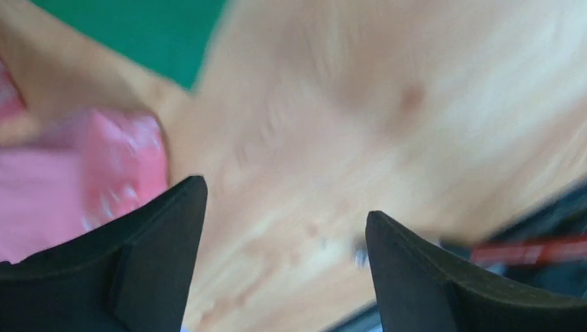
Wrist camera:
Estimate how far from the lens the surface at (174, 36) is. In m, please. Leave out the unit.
0.252
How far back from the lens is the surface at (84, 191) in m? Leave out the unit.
0.226
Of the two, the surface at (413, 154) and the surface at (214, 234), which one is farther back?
surface at (214, 234)
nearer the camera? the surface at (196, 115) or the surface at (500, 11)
surface at (500, 11)
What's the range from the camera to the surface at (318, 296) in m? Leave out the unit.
0.349
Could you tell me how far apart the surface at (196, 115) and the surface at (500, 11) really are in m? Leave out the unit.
0.205
